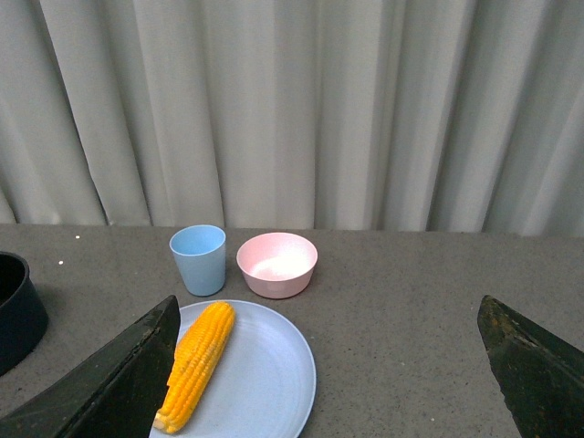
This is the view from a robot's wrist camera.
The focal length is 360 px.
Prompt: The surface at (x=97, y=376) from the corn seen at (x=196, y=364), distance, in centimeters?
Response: about 33.1 cm

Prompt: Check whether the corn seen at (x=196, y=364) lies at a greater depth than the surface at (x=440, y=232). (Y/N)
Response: N

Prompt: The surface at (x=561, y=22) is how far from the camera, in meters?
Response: about 0.519 m

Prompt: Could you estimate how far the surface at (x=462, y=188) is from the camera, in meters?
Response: about 0.658 m

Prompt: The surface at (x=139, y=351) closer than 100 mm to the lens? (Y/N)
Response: Y

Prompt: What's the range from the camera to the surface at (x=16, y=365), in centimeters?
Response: about 42.8 cm

